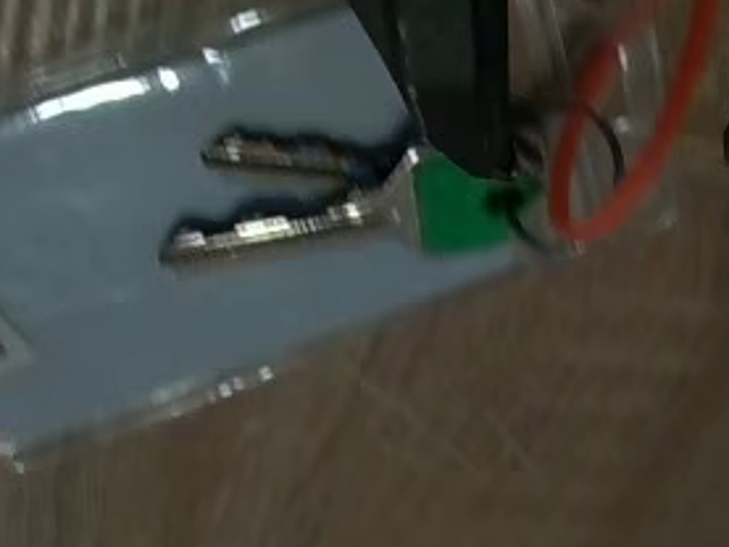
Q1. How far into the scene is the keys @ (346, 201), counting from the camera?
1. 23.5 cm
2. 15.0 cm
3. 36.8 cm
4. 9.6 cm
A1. 2

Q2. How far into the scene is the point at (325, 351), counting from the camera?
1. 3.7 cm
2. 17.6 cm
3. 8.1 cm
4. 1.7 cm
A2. 2

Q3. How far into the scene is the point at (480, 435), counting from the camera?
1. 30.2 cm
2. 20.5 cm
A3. 2

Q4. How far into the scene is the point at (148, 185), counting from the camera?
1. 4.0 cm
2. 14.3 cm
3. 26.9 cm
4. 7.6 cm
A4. 2

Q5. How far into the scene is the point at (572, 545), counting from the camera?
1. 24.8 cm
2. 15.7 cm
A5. 1

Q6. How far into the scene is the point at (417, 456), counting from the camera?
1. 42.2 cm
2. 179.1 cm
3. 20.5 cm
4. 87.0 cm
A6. 3

